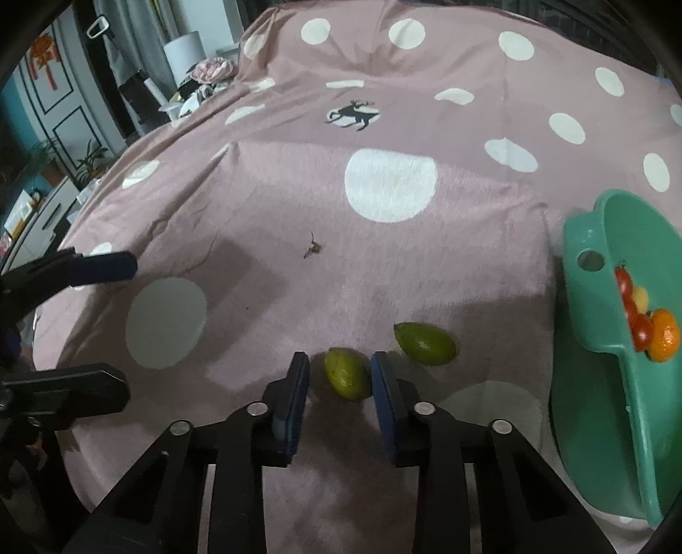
[request] To move the green fruit located at (425, 343) onto the spot where the yellow-green fruit located at (344, 368) is, which way and how far in camera left/right, up/down and forward/back? Measure in mm. A rough figure will do. Count right and up and forward as positive.
[reply] (-38, -10, -3)
[request] Is the yellow-green fruit located at (344, 368) narrow enough for the fingers, given they open to 35mm? (yes/no)
[reply] Yes.
[request] Would the gripper, opening to 50mm, be too small for the green fruit located at (425, 343)? (yes/no)
[reply] No.
